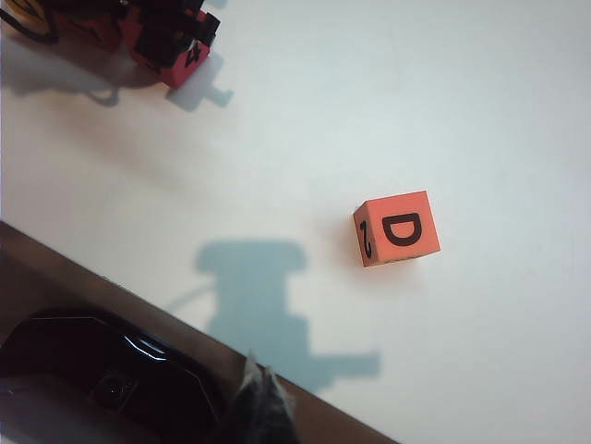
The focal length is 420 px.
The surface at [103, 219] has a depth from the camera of 36.3 cm.
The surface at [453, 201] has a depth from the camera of 39.8 cm.
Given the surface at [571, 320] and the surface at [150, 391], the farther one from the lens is the surface at [150, 391].
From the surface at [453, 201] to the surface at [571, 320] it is 15.1 cm.
